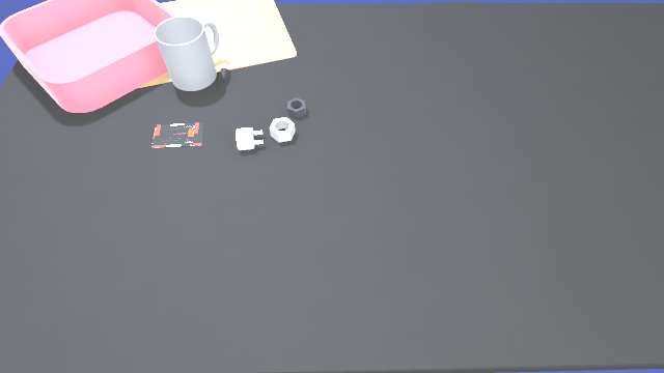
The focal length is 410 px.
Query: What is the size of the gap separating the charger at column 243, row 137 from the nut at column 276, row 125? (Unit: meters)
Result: 0.013
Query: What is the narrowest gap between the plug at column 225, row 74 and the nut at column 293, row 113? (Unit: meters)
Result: 0.139
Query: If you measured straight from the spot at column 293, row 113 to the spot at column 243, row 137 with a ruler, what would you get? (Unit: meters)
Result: 0.106
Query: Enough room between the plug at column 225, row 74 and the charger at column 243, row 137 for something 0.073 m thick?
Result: Yes
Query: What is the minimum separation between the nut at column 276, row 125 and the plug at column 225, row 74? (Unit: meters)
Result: 0.152
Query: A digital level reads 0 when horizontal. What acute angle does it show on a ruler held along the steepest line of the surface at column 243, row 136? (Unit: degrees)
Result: 1
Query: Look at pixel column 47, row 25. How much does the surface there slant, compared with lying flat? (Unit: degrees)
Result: 90
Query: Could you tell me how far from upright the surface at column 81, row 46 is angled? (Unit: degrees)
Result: 90
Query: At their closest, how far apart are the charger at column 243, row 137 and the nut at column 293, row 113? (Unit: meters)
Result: 0.064
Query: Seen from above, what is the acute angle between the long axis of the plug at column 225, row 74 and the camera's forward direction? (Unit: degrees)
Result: 1
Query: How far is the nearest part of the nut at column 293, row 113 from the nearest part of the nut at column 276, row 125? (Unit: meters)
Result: 0.022
